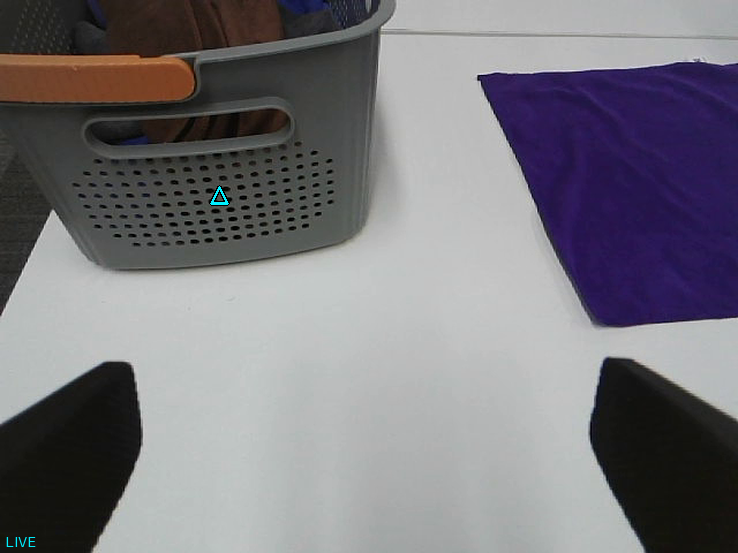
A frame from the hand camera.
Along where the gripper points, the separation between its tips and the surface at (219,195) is 272 mm.
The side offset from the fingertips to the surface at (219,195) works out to 95 mm left.
